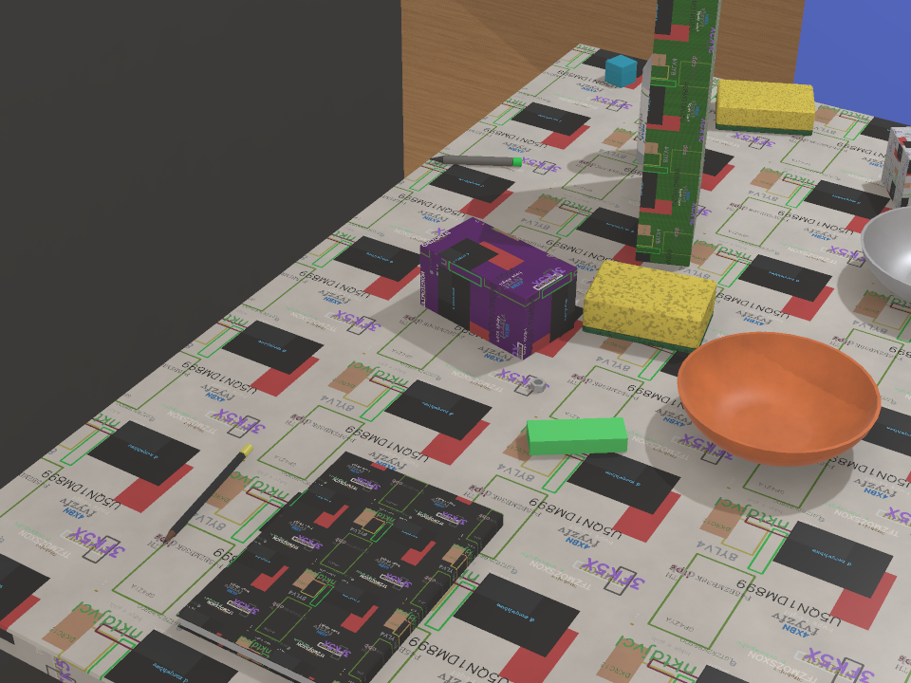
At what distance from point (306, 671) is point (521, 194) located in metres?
0.741

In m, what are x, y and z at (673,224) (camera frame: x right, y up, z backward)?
(0.222, 0.119, -1.564)

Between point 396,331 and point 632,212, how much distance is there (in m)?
0.341

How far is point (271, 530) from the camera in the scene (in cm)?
124.0

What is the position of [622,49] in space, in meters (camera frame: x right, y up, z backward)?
(0.412, 0.721, -3.794)

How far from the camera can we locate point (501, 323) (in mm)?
1452

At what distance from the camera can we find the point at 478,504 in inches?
49.89

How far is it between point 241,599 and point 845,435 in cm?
54.2

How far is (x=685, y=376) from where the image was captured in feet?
4.488

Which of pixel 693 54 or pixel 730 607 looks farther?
pixel 693 54

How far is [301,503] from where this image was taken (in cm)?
126.7

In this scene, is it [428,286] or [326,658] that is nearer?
[326,658]

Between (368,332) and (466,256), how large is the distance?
121 mm

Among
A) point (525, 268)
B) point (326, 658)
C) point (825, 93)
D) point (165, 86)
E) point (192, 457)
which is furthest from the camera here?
point (825, 93)

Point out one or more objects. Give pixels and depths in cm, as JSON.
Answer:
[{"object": "block", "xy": [576, 435], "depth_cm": 133.7}, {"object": "bowl", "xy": [777, 397], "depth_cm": 139.9}]

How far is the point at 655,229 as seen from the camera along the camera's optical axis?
5.156 ft

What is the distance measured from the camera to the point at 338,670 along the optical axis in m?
1.118

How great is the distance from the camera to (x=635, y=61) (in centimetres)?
193.1
